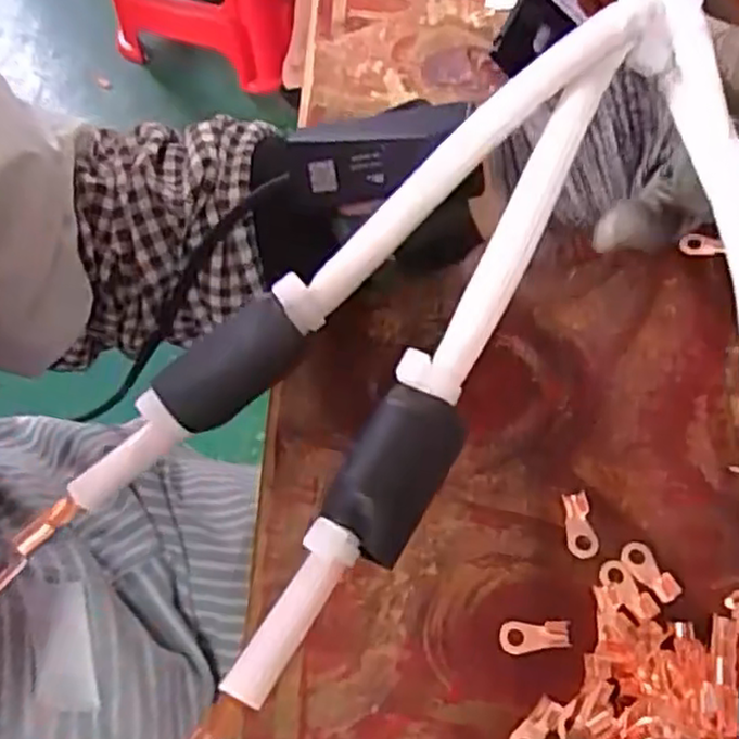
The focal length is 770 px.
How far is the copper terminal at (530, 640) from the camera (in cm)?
28.3
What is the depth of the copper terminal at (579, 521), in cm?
30.3
